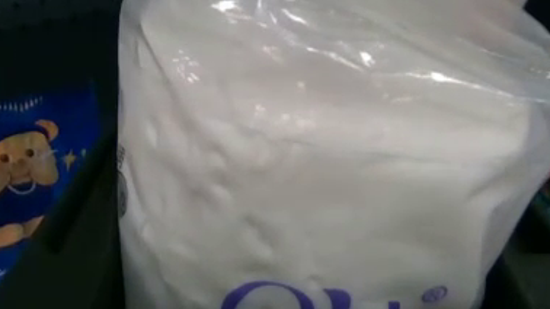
In this image, the depth of pixel column 28, row 162 is roughly 0.292 m.
Looking through the camera, pixel column 102, row 69 is about 0.437 m away.
From the viewpoint of this photo, pixel column 8, row 142 is 0.302 m away.
Seen from the camera, pixel column 34, row 37 lies at a depth of 0.459 m.
The actual distance between pixel column 28, row 162 and pixel column 18, row 220 is close to 0.043 m.
